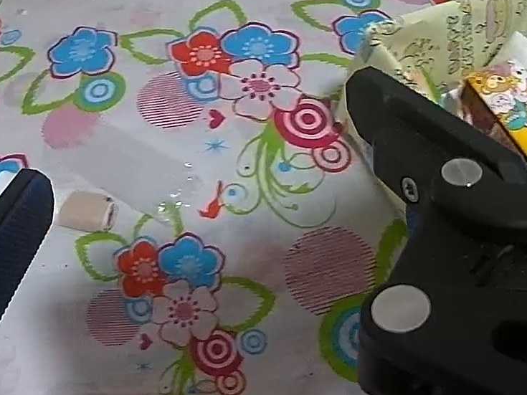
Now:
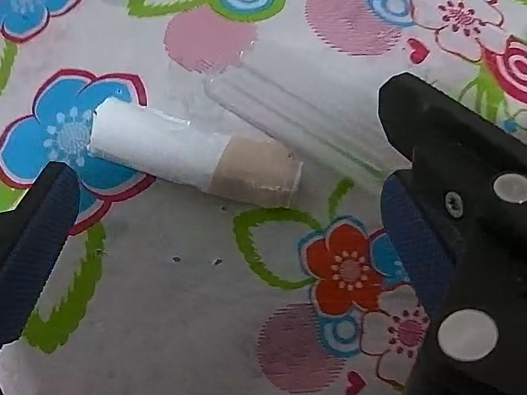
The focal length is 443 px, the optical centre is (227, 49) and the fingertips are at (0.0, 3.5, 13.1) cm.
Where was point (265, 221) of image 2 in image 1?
[95, 240]
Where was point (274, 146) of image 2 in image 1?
[99, 195]
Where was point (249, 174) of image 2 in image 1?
[81, 214]
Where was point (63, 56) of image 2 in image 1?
out of view
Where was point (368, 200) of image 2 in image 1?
[161, 225]
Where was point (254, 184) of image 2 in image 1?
[84, 219]
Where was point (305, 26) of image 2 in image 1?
[135, 110]
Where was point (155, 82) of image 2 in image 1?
[34, 158]
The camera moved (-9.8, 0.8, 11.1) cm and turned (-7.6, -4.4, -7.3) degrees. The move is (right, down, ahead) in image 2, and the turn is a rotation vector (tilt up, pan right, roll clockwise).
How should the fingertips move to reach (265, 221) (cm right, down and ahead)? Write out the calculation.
In image 1: (95, 240)
Lens distortion: too large to triangulate
Estimated depth ~ 17.9 cm
Right of the camera ~ 1.6 cm
Down from the camera ~ 7.3 cm
From the fingertips = (right, down, depth) - fingertips = (1.6, 7.3, 17.9) - (0.0, 3.5, 13.1) = (1.6, 3.8, 4.8) cm
Between the fingers? no
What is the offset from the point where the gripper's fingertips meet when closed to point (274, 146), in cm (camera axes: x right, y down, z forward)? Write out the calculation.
In image 1: (99, 195)
Lens distortion: too large to triangulate
Estimated depth ~ 19.0 cm
Right of the camera = (x - centre x) * depth / focal length = (274 - 227) * 19.0 / 443 = 2.0 cm
Down from the camera = (y - centre y) * depth / focal length = (146 - 49) * 19.0 / 443 = 4.2 cm
From the fingertips = (right, down, depth) - fingertips = (2.0, 4.2, 19.0) - (0.0, 3.5, 13.1) = (2.0, 0.7, 5.9) cm
Between the fingers? no
